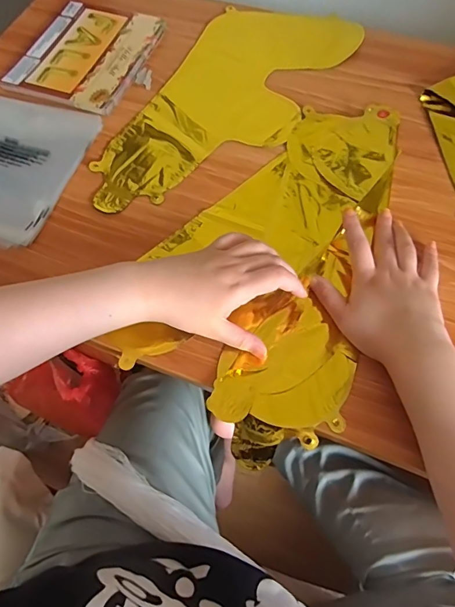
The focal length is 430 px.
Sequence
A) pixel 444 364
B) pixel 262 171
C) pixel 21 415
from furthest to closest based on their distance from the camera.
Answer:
pixel 21 415, pixel 262 171, pixel 444 364

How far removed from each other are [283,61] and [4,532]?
759 millimetres

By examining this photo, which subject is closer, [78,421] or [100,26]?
[100,26]

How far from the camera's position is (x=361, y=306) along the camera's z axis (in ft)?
1.30

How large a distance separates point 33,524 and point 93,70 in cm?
64.0

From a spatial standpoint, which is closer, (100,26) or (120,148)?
(120,148)

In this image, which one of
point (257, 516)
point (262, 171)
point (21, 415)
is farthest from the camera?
point (21, 415)

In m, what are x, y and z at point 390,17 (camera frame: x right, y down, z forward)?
(0.284, -0.499, 0.747)

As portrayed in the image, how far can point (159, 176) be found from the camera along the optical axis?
51.0 cm

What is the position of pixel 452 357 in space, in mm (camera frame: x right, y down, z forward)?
(182, 43, 346)

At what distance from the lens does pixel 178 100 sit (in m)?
0.56

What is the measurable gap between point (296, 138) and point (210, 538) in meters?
0.49

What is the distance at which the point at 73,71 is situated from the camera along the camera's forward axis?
1.888ft

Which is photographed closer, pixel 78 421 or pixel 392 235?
pixel 392 235

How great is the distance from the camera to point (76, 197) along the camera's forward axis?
0.50 m

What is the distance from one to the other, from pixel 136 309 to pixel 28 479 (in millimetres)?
434

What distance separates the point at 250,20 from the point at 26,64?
32.0cm

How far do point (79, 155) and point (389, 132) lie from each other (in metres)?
0.38

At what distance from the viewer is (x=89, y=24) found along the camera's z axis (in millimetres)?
612

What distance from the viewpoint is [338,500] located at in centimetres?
56.4

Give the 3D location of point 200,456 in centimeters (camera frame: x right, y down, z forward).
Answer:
(-4.0, 22.8, 63.6)

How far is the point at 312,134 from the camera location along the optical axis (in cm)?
52.3

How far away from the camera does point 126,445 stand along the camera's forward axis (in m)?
0.58
